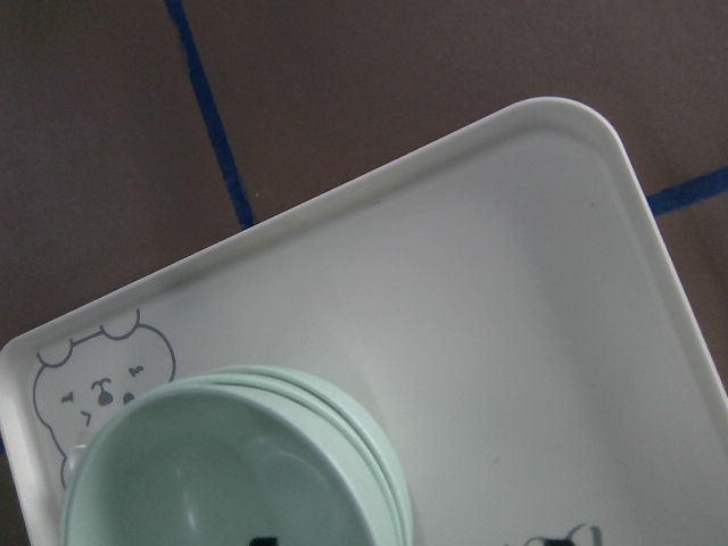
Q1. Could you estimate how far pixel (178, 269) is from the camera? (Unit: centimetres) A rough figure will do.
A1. 29 centimetres

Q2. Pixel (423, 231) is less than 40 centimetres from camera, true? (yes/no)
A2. yes

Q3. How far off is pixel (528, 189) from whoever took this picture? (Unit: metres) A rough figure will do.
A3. 0.24 metres

